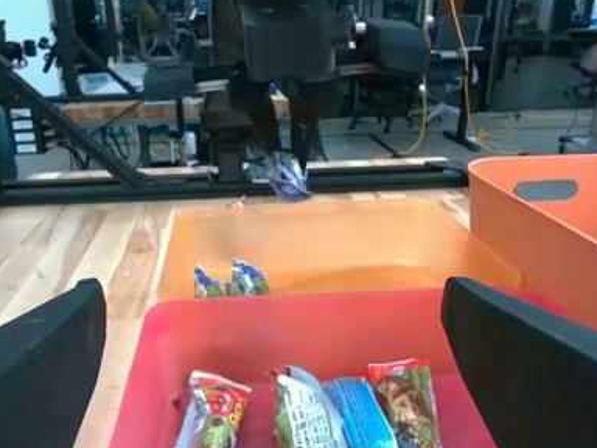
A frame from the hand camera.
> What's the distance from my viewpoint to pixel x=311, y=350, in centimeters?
34.1 cm
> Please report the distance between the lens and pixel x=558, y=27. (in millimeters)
4176 mm
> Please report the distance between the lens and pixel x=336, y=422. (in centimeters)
26.6 cm
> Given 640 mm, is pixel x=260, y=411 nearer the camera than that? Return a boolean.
true
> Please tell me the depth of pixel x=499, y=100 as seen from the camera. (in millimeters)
4311 mm
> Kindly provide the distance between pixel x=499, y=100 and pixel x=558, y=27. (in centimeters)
67.8 cm
